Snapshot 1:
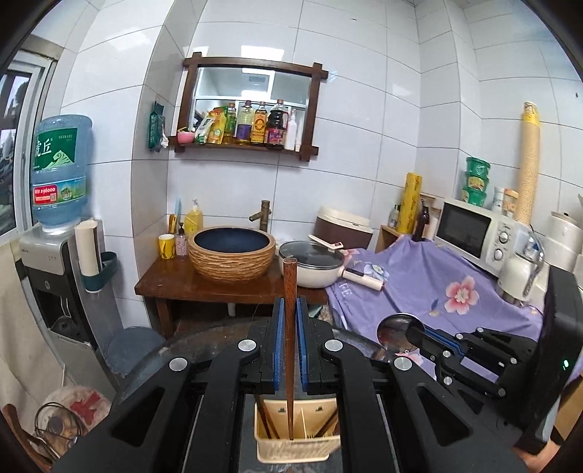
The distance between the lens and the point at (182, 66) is 807 millimetres.
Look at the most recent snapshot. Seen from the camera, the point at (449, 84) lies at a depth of 819 millimetres.
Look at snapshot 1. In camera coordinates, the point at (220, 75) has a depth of 895 millimetres.
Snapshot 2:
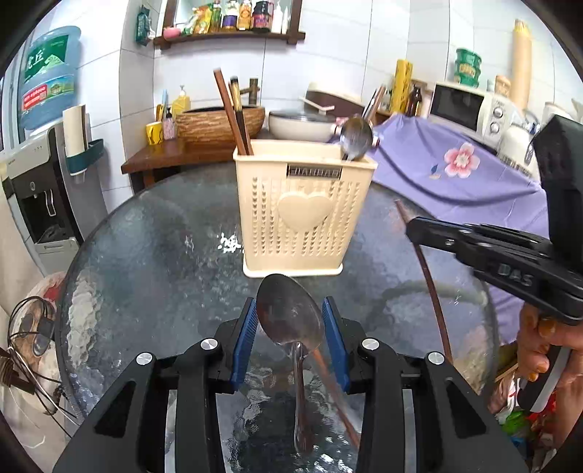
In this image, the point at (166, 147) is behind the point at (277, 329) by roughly 665 millimetres.
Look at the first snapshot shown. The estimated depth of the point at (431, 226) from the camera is 1027 millimetres.
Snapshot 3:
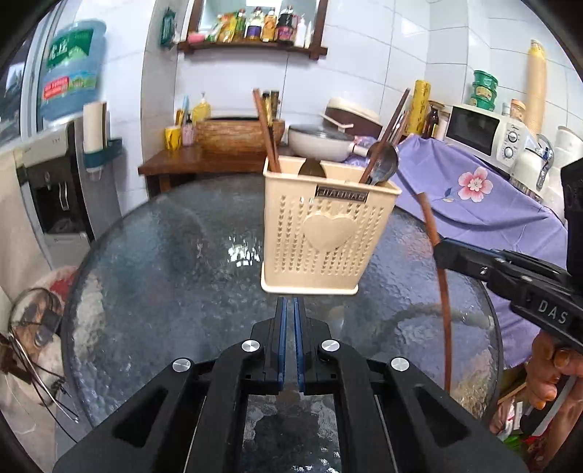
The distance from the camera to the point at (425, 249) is 428 millimetres.
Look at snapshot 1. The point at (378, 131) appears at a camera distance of 1152 millimetres.
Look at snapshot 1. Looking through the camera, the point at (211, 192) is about 1112 millimetres away.
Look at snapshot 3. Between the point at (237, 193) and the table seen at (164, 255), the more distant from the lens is the point at (237, 193).
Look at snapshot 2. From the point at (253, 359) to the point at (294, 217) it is 153 millimetres.
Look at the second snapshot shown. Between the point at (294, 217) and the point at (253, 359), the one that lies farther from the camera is the point at (294, 217).
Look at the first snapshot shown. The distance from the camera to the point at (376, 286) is 833 millimetres.
